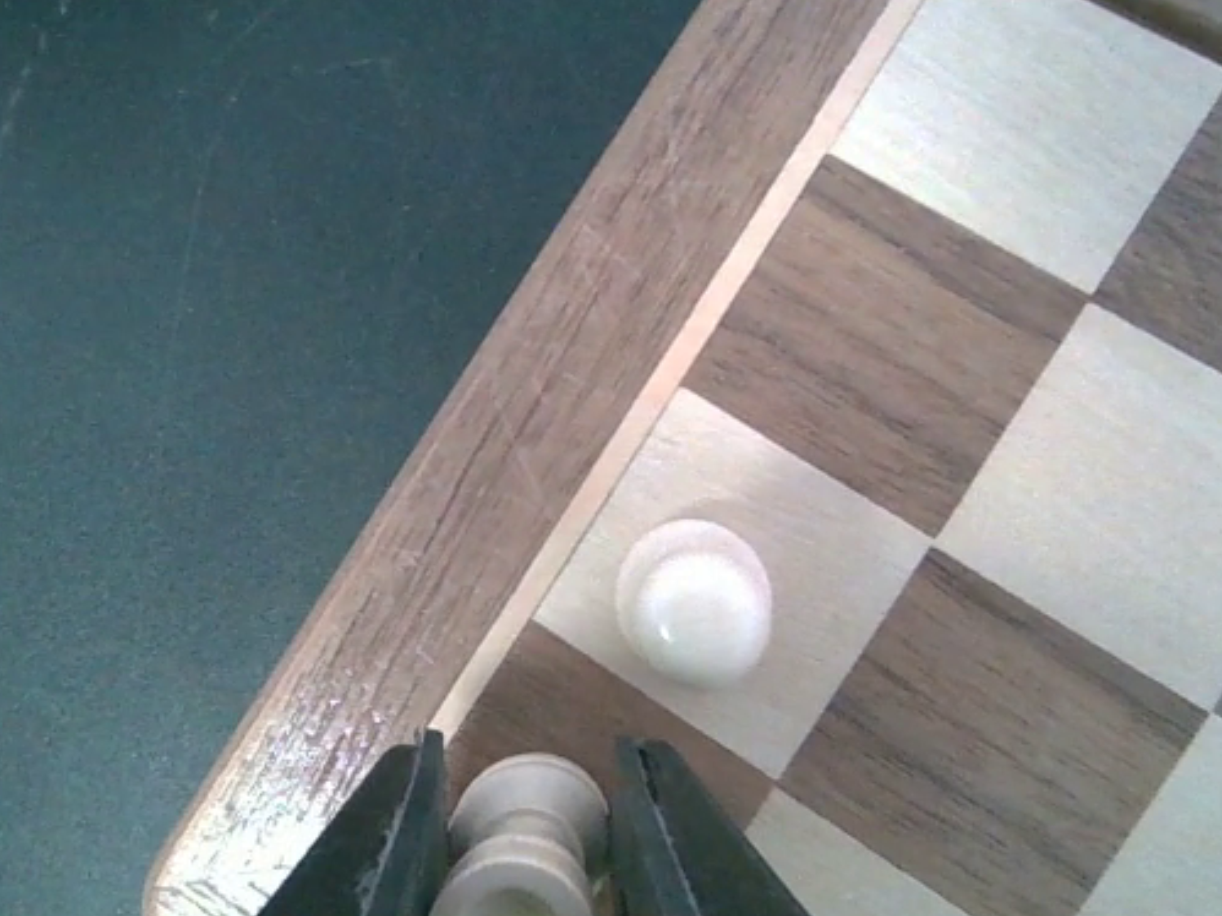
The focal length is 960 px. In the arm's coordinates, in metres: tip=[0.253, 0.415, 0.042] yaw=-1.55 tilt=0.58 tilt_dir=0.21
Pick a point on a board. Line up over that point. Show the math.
Board: pixel (939, 317)
Spot straight below the gripper: (529, 794)
Offset right in the image ≈ 0.043 m
Offset up in the image ≈ 0.049 m
Image right, in the arm's axes = (cos(yaw), sin(yaw)) = (cos(-1.55), sin(-1.55)) = (0.021, -1.000)
Image up, in the arm's axes = (-sin(yaw), cos(yaw)) = (1.000, 0.021)
Move = offset right · image right + offset up · image up = 0.043 · (0.021, -1.000) + 0.049 · (1.000, 0.021) = (0.050, -0.042) m
Goal = tip + move = (0.253, 0.415) + (0.050, -0.042) = (0.303, 0.373) m
Length of the move = √(0.050² + (-0.042)²) = 0.065 m
Lined up before moving (within 0.02 m)? 0.065 ≥ 0.02, so no
